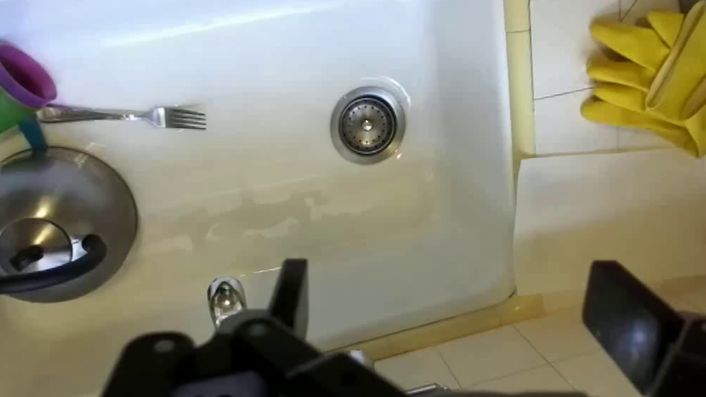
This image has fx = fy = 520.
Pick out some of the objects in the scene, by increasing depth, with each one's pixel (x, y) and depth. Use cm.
chrome faucet: [226, 295]; 39.3 cm
metal fork: [160, 117]; 68.4 cm
metal sink strainer: [368, 124]; 75.9 cm

